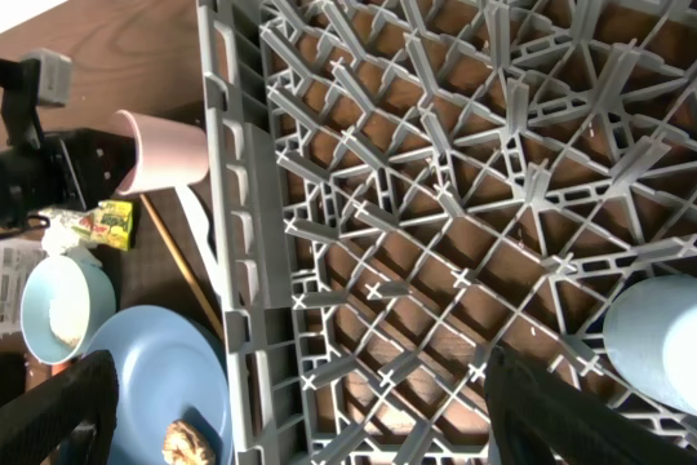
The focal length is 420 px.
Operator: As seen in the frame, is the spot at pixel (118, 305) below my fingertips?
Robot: No
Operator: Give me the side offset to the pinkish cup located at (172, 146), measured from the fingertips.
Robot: 0.127 metres to the left
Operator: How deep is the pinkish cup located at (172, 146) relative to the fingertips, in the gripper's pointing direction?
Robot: Approximately 0.318 metres
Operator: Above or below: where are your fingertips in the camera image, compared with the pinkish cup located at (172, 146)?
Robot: Below
